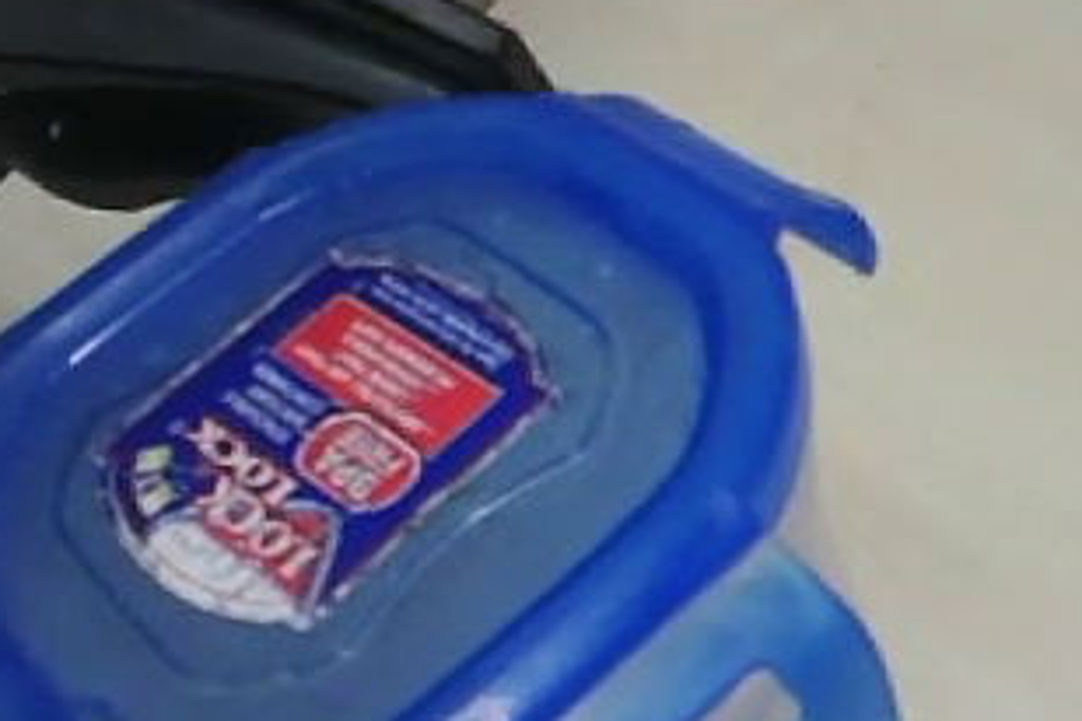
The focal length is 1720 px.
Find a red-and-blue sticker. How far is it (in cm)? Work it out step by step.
Location: (278, 470)
Endpoints: (158, 582), (472, 287)
Apparent size = √((472 − 158)² + (582 − 287)²) = 431 px
Physical size ≈ 4.1 cm
Distance from the camera = focal length × physical size / apparent size = 1720 × 4.1 / 431 = 16.4 cm
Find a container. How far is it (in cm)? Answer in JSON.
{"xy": [355, 593], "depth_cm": 14.9}
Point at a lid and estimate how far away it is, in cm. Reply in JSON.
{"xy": [267, 540], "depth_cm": 15.5}
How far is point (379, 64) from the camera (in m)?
0.215
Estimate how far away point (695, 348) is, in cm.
15.7
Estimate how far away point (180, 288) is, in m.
0.180
